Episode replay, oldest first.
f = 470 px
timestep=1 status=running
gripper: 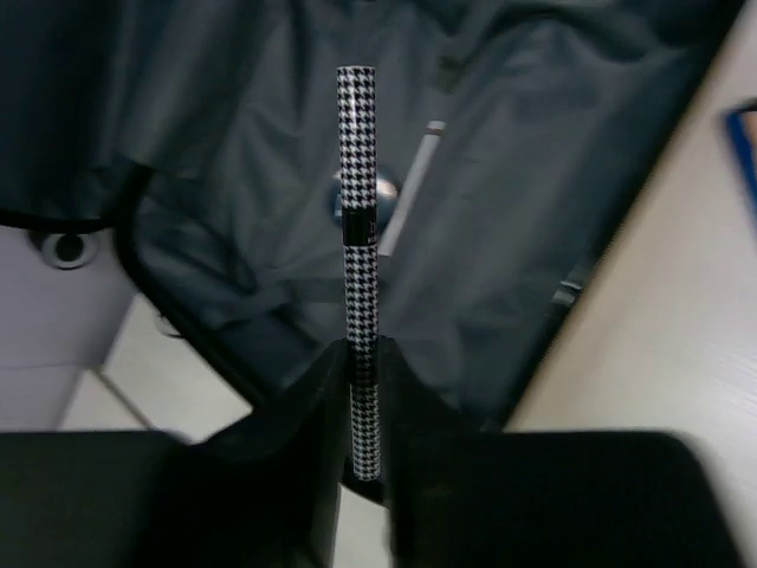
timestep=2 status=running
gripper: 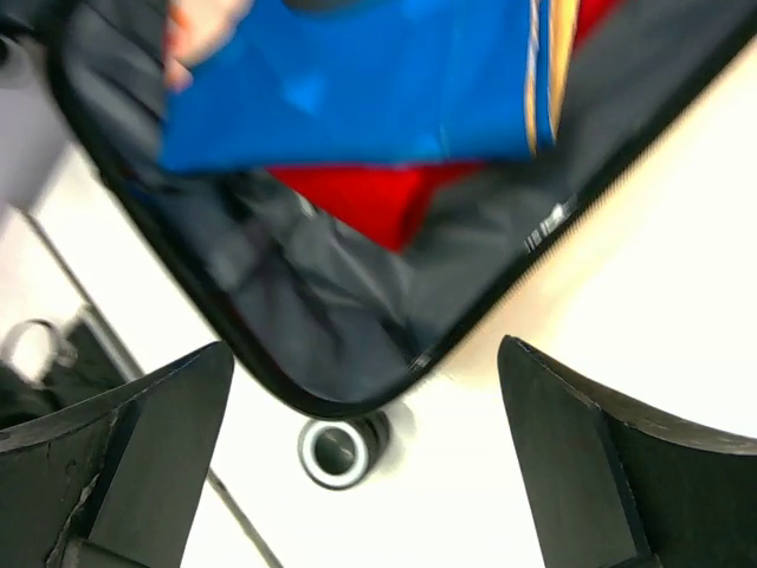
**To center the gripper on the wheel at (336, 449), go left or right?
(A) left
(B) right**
A

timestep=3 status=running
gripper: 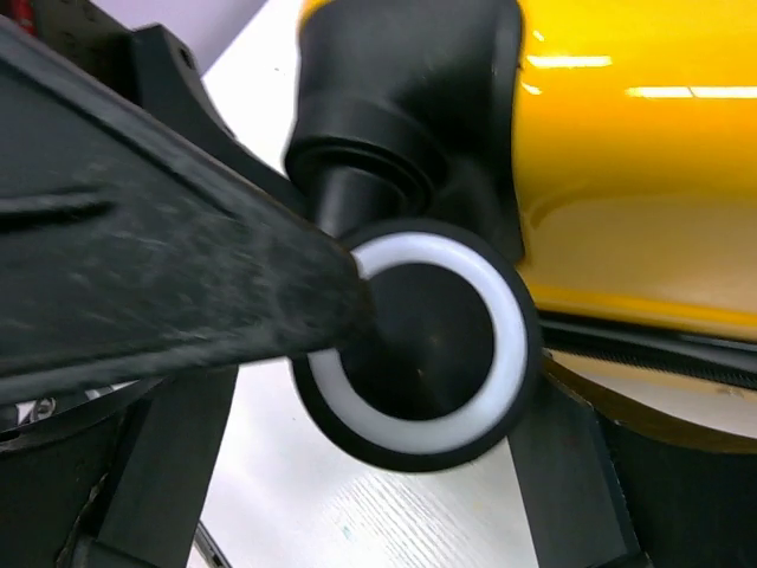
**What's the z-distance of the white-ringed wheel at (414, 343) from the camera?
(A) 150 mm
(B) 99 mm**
B

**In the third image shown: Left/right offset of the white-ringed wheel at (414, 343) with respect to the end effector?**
right by 12 mm

